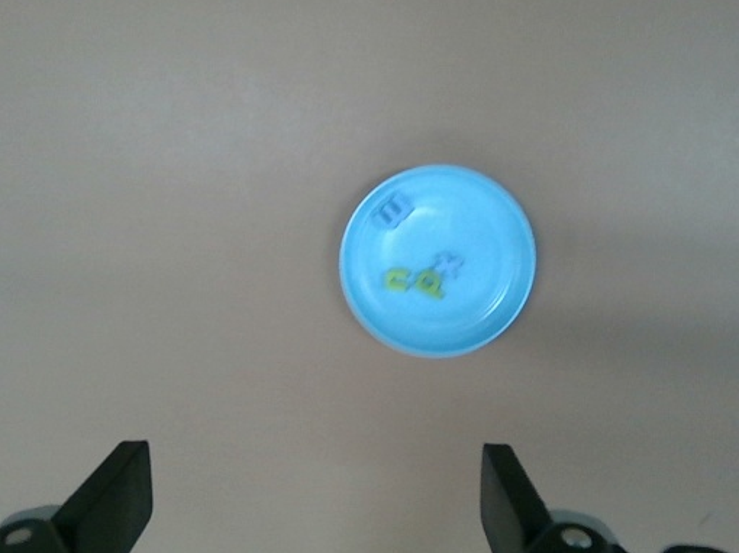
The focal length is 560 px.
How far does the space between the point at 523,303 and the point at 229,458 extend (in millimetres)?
387

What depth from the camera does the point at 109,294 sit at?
644 mm

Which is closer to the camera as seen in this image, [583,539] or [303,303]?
[583,539]

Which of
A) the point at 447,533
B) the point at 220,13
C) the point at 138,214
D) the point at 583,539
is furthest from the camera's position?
the point at 447,533

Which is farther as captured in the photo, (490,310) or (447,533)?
(447,533)

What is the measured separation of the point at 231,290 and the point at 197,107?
0.670 feet

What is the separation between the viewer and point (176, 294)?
25.13 inches

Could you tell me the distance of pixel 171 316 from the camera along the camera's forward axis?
644 mm

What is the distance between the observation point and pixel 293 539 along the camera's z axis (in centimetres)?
68.2

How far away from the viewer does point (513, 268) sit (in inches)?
23.34

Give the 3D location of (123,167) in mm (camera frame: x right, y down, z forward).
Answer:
(-276, -123, 617)

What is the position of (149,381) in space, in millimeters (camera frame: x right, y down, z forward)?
(-261, 125, 660)

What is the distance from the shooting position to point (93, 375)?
2.176ft

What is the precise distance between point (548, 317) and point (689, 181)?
19.7 cm

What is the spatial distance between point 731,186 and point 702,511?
35.9 centimetres

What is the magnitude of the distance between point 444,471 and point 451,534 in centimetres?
8.1

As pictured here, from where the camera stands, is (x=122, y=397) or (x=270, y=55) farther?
(x=122, y=397)

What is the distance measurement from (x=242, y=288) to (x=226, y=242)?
0.181 feet

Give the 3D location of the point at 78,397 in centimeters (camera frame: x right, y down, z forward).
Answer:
(-35.3, 14.7, 67.0)

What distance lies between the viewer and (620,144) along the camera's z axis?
0.58 m

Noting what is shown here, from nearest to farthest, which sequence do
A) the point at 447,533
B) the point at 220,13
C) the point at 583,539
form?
the point at 583,539
the point at 220,13
the point at 447,533

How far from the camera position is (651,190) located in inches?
22.92

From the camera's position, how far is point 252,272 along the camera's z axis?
2.060ft
